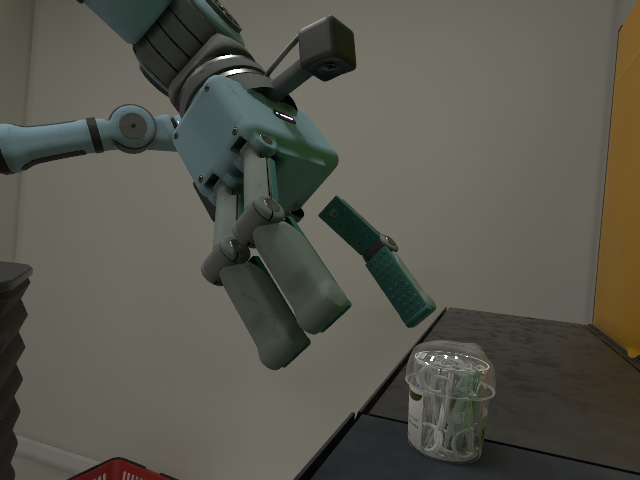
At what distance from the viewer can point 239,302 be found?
19.6 cm

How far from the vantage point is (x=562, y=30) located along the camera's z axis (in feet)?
5.146

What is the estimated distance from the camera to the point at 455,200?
167.9 centimetres

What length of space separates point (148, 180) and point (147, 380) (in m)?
0.926

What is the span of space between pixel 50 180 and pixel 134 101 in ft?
2.098

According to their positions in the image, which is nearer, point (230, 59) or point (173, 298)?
point (230, 59)

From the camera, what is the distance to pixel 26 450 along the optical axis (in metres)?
2.384

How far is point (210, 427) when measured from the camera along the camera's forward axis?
2.020 m

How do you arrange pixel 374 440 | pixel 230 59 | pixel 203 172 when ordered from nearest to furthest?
1. pixel 203 172
2. pixel 230 59
3. pixel 374 440

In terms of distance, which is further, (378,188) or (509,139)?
(378,188)

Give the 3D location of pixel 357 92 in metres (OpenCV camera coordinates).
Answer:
(0.147, -0.577, 1.817)

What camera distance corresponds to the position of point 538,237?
158.2 centimetres

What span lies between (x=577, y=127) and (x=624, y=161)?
2.024 feet

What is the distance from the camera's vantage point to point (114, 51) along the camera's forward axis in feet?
7.382

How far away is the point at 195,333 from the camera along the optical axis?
205.6cm

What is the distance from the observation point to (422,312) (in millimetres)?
264

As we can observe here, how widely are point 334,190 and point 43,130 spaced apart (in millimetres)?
1159

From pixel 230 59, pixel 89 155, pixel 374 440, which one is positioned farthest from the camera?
pixel 89 155

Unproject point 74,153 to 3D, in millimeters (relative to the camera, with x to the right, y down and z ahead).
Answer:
(-452, -159, 854)

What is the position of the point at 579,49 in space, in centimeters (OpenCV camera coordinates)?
(86.6, -63.6, 154.9)

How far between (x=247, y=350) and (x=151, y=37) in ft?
5.824

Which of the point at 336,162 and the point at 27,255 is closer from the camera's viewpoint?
the point at 336,162

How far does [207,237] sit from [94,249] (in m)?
0.650
